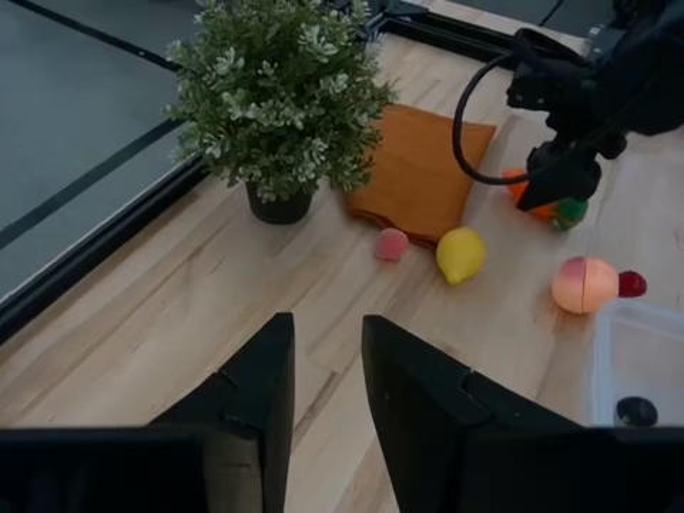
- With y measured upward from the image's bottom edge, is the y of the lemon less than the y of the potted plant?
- yes
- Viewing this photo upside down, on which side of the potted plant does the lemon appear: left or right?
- left
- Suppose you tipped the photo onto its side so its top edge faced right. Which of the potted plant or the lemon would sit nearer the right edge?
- the potted plant
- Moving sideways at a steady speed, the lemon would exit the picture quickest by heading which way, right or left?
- right
